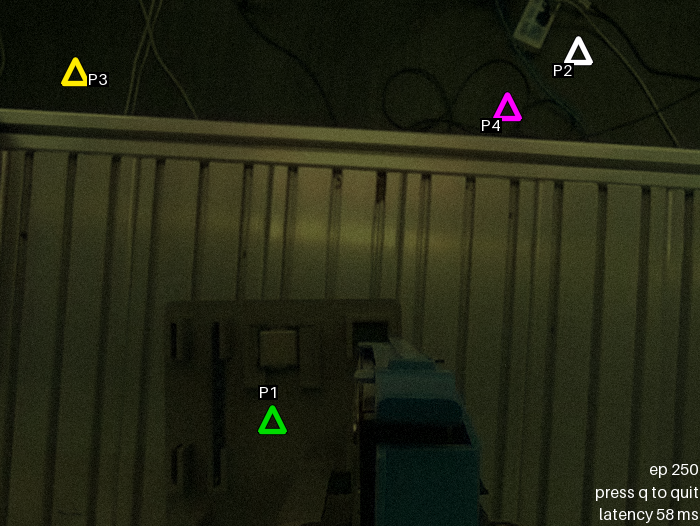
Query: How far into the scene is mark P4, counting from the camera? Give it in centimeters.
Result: 134.6
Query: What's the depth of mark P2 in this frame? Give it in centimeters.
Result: 135.3
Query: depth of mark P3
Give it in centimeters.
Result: 139.9
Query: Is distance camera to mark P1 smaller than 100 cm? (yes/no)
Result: yes
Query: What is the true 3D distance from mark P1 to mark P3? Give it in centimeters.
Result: 128.5
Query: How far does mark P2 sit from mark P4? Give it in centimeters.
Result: 23.1
